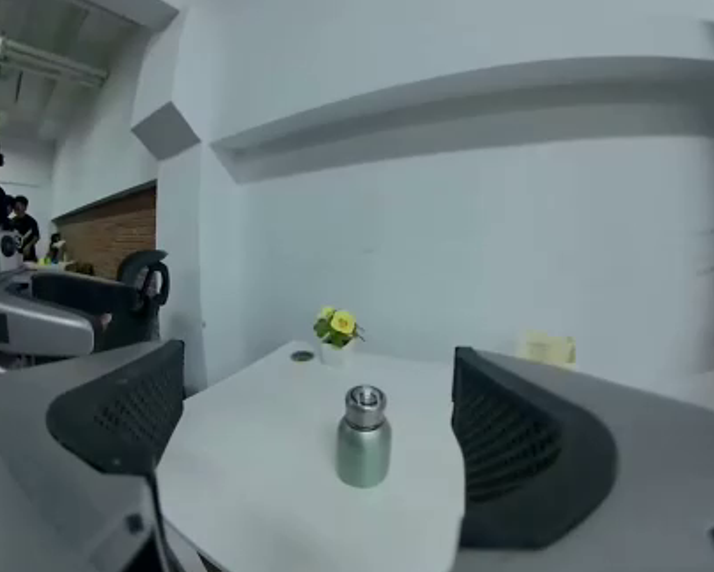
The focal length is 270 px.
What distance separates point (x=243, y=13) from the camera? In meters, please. Around 0.688 m.
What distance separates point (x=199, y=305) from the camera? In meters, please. Around 0.953 m.
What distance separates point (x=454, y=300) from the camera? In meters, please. Around 0.790 m.
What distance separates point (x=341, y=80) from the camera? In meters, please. Around 0.619 m.
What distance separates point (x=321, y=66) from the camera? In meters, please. Around 0.629 m.
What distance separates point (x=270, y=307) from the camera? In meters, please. Around 1.062 m.
